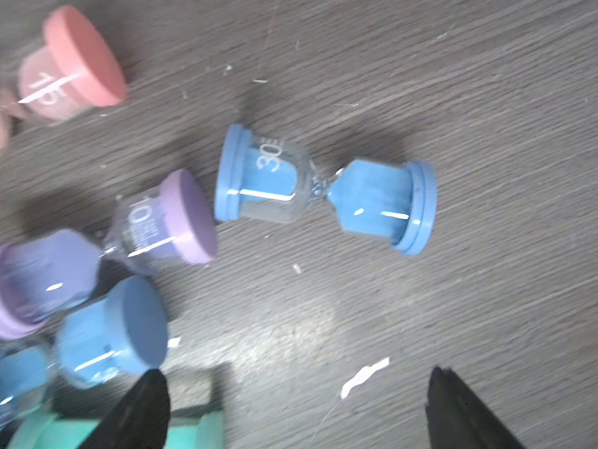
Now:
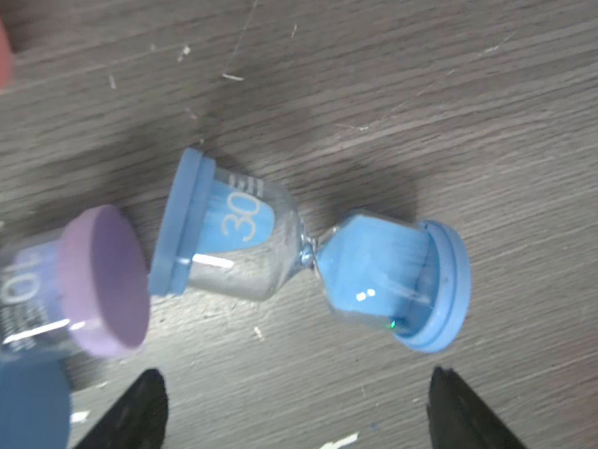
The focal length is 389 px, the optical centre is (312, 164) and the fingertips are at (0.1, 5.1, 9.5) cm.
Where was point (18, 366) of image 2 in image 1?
[138, 279]
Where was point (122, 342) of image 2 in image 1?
[205, 251]
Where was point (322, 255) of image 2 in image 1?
[329, 189]
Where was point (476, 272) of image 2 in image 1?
[464, 207]
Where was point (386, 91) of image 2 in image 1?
[368, 76]
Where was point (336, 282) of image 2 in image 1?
[341, 207]
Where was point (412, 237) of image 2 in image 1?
[396, 173]
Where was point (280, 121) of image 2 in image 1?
[295, 107]
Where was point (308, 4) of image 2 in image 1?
[305, 26]
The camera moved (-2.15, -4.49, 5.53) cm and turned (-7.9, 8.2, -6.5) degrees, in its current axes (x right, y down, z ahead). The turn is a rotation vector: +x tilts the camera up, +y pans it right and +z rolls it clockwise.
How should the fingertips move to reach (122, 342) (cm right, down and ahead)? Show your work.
In image 1: (205, 251)
Lens distortion: small
Corrected for the turn = (205, 251) rotated by (7.9, -8.2, 6.5) degrees = (138, 183)
Disparity in y = 183 - 342 = -159 px
Pixels from centre = 183 - 164 = 19 px
Depth = (focal length * move down - pixels from centre * move ahead) / disparity = (389 * (-4.49) - 19 * 5.53) / (-159) = (-1746.61 - 105.07) / (-159) = -1851.68 / (-159) = 11.6 cm
Right of the camera ~ -5.7 cm
Down from the camera ~ 5.0 cm
From the fingertips = (right, down, depth) - fingertips = (-5.7, 5.0, 11.6) - (0.1, 5.1, 9.5) = (-5.8, -0.1, 2.1) cm
Between the fingers? no
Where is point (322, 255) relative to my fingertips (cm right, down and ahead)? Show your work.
In image 1: (329, 189)
Lens distortion: small
Corrected for the turn = (329, 189) rotated by (7.9, -8.2, 6.5) degrees = (273, 134)
Disparity in y = 134 - 255 = -121 px
Pixels from centre = 134 - 164 = -30 px
Depth = (focal length * move down - pixels from centre * move ahead) / disparity = (389 * (-4.49) - (-30) * 5.53) / (-121) = (-1746.61 - (-165.9)) / (-121) = -1580.71 / (-121) = 13.1 cm
Right of the camera ~ 0.3 cm
Down from the camera ~ 2.8 cm
From the fingertips = (right, down, depth) - fingertips = (0.3, 2.8, 13.1) - (0.1, 5.1, 9.5) = (0.2, -2.3, 3.6) cm
Between the fingers? no
